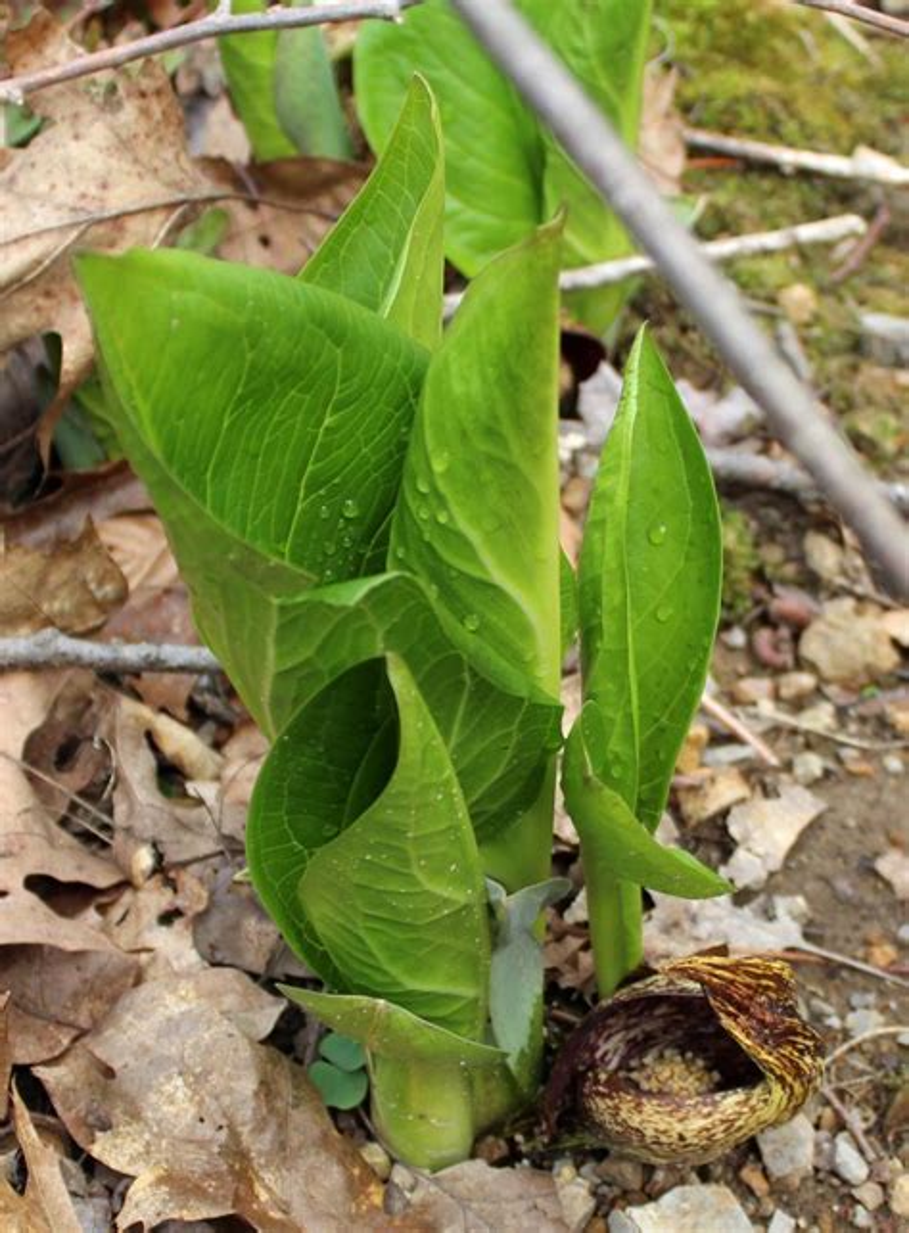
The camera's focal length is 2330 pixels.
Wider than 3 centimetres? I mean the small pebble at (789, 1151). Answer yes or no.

No.

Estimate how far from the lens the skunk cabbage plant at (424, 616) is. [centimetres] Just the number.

58

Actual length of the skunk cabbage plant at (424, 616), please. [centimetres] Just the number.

27

